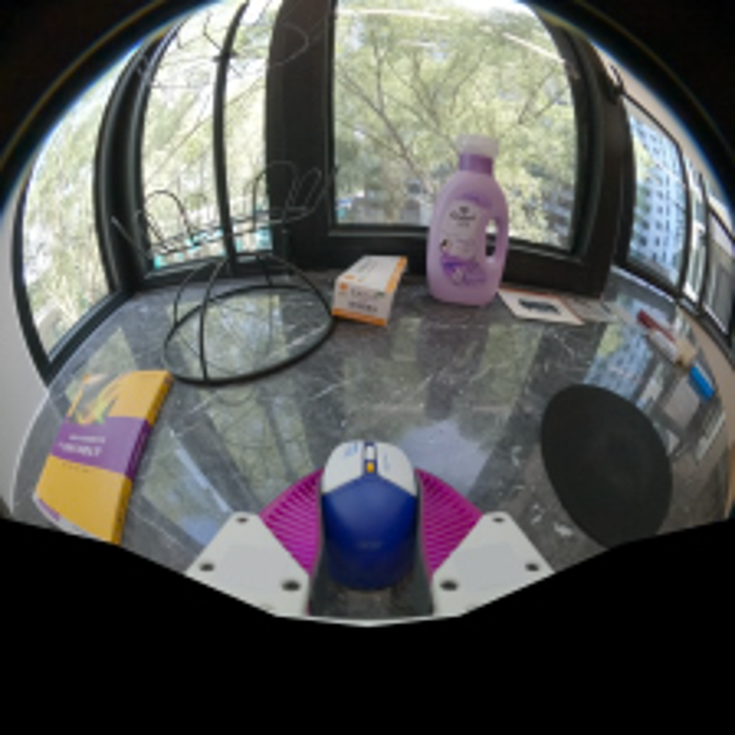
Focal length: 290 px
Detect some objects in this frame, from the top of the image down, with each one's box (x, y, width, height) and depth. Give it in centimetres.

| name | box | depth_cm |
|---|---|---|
| purple detergent bottle | [427, 135, 82, 170] | 39.3 |
| black wire rack | [112, 161, 223, 226] | 48.3 |
| white and orange box | [331, 256, 76, 69] | 34.9 |
| white card | [499, 289, 85, 36] | 43.9 |

